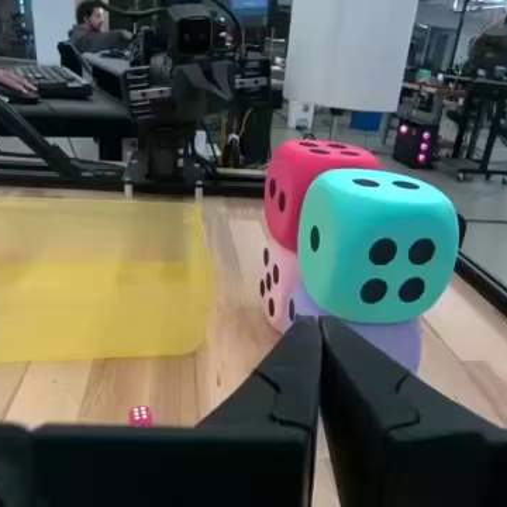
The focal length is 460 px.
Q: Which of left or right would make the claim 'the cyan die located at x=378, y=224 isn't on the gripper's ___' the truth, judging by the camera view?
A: left
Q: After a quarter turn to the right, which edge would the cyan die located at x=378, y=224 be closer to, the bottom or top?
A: bottom
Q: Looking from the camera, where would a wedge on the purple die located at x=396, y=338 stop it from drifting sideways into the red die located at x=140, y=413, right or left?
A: left
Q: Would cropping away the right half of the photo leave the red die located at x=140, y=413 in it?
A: yes
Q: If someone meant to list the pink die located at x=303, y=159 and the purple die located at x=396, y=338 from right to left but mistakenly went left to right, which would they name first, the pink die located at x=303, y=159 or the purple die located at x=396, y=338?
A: the pink die
